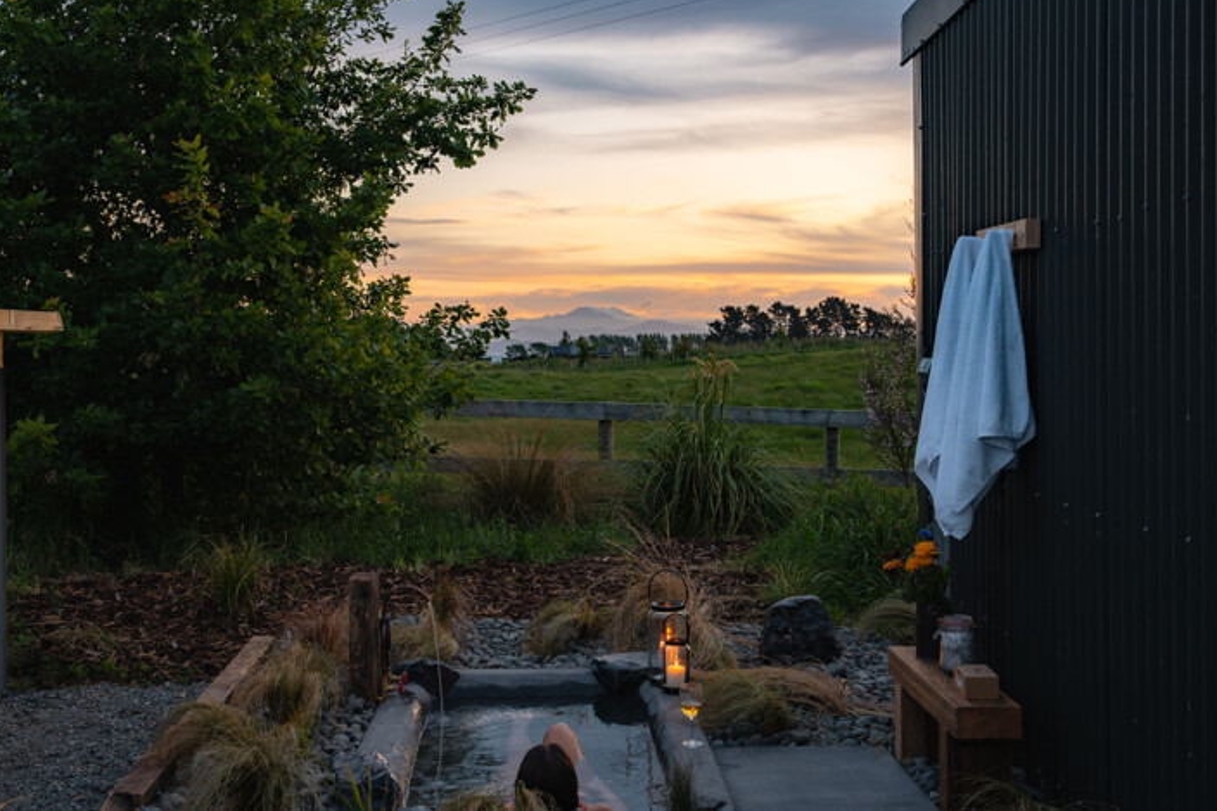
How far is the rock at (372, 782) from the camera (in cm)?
385.9
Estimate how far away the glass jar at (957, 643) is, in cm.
396.5
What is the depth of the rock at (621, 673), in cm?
520.3
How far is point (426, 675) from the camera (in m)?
5.176
